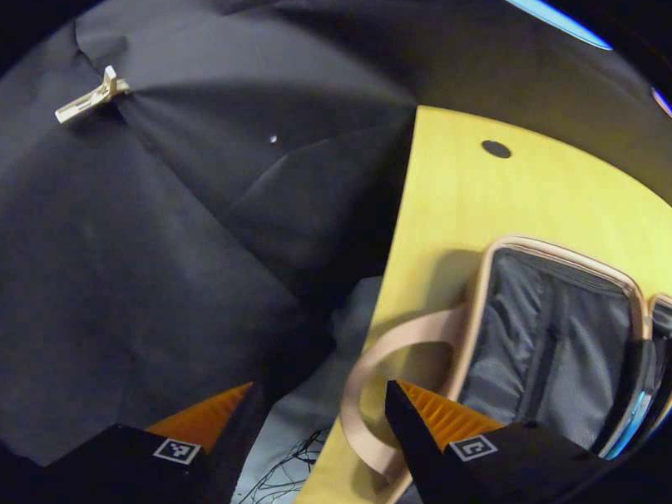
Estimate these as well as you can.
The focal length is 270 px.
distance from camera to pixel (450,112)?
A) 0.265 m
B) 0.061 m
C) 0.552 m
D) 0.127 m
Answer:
A
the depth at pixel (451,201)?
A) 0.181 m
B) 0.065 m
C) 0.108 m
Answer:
A
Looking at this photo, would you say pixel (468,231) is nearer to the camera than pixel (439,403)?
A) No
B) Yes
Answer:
A
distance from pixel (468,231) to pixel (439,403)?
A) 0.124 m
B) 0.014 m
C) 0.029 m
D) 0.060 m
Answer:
A
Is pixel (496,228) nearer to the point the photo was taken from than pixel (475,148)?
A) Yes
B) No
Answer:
A
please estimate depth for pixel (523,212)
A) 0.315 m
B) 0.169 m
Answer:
B
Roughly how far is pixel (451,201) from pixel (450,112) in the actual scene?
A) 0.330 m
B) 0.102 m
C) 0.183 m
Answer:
C
